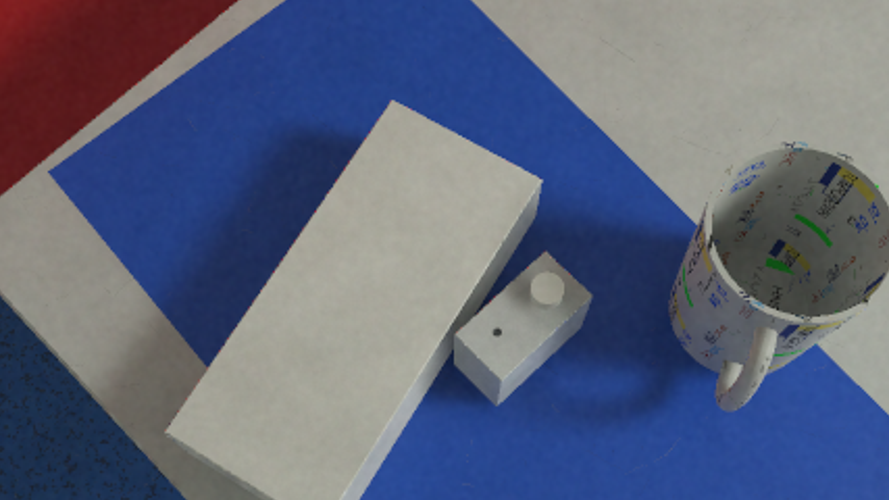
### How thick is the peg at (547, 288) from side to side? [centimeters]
about 1.7 centimetres

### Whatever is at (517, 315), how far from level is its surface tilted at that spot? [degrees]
about 0 deg

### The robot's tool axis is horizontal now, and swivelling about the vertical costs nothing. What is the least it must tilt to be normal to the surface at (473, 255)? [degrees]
about 90 deg

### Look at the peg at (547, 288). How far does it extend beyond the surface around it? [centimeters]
about 0.9 centimetres

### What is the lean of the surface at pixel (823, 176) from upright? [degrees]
about 3 deg

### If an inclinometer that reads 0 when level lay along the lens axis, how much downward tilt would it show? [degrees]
about 68 deg

